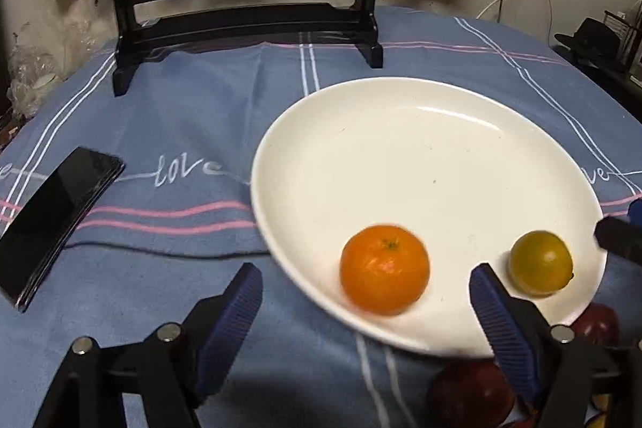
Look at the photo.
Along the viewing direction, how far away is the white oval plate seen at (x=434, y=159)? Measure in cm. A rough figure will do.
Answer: That's 27 centimeters.
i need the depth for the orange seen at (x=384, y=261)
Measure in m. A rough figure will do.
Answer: The depth is 0.15 meters.
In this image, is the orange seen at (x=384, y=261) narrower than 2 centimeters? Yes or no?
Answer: No
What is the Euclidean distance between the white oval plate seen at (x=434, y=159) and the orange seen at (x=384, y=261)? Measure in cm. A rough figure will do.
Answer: It comes to 14 centimeters.
